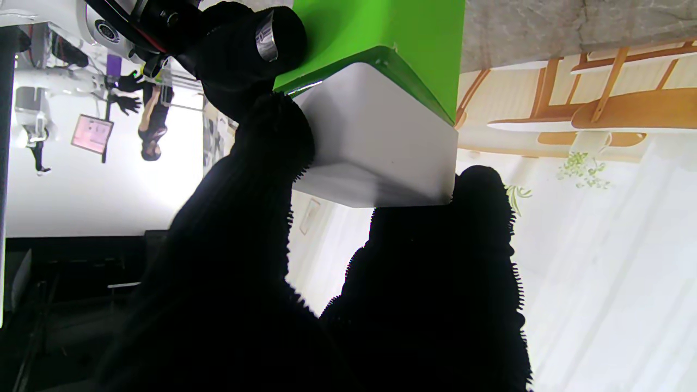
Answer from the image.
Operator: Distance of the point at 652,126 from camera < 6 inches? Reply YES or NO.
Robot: NO
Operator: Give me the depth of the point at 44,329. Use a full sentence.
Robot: Along the camera's viewing axis, the point at 44,329 is 114.1 inches out.
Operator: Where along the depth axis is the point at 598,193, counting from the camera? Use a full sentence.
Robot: The camera sees the point at 598,193 at a depth of 15.4 inches.
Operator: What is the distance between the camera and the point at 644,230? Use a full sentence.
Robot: The point at 644,230 sits 13.3 inches from the camera.
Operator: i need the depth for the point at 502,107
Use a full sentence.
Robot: In this image, the depth of the point at 502,107 is roughly 22.9 inches.
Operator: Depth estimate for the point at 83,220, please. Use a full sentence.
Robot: Relative to the camera, the point at 83,220 sits at a depth of 121.2 inches.
